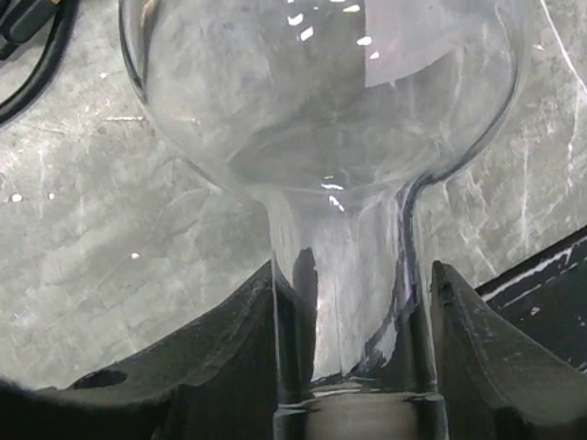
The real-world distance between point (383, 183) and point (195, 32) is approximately 0.052 meters.
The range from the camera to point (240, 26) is 0.126 meters.
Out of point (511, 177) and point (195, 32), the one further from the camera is point (511, 177).
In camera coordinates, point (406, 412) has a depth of 0.114 meters.
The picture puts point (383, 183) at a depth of 0.132 meters.
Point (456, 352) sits 0.089 meters from the camera.
